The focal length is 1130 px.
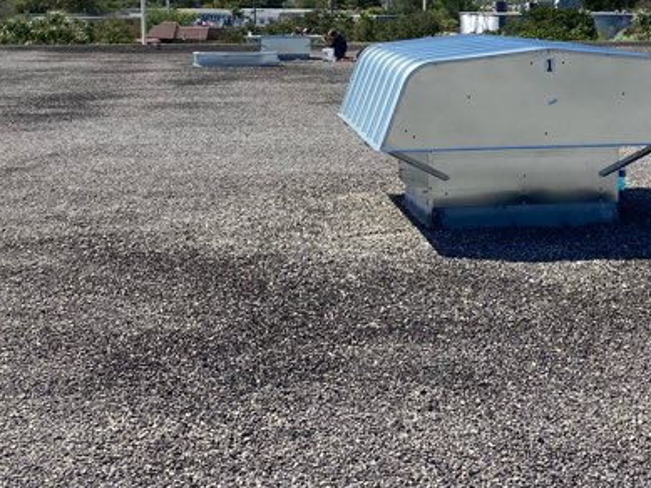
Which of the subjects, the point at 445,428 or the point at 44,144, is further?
the point at 44,144

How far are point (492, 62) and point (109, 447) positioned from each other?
4.35 m

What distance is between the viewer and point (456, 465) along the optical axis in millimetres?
4449

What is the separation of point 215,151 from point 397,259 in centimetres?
548

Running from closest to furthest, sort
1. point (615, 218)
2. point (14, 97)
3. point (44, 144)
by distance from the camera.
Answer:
point (615, 218)
point (44, 144)
point (14, 97)

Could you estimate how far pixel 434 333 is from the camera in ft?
20.0

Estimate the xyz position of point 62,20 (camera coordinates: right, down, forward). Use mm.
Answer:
(-11595, -9970, 50980)

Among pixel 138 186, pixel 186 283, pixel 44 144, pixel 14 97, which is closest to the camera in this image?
pixel 186 283

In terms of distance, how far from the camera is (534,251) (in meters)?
7.82

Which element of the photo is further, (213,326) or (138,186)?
(138,186)

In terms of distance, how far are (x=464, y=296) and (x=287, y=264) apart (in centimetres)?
140

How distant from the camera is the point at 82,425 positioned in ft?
16.4

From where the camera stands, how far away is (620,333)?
19.7 ft

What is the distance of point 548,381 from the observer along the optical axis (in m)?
5.29

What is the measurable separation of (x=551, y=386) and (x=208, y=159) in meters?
7.49

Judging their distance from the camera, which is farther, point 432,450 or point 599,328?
point 599,328

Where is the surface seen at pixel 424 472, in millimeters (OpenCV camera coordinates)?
(385, 873, 4406)

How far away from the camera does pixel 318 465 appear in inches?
177

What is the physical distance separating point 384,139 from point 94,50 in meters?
27.5

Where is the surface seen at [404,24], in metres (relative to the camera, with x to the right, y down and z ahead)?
(3.11, -8.73, 44.15)

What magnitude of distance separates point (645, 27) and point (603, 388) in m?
42.1

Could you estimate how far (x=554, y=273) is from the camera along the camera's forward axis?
7241mm

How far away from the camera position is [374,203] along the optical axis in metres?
9.63
